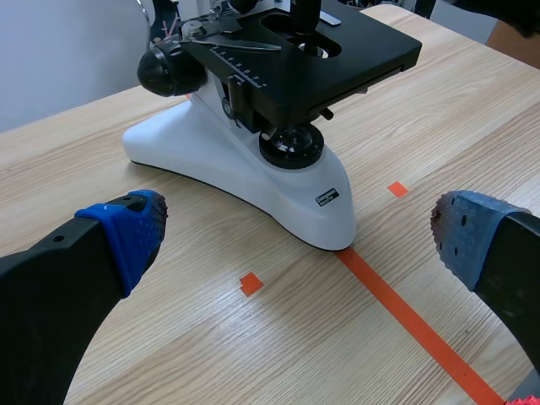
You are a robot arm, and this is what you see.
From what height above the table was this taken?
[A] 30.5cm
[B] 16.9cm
[A]
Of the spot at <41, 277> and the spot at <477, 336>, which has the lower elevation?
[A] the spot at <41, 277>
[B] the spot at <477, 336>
[B]
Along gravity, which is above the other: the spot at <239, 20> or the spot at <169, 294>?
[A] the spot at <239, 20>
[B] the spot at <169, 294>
[A]
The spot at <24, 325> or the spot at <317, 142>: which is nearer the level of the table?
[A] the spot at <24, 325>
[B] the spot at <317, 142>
[B]
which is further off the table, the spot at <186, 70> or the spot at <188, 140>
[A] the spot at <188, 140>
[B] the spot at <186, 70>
[B]
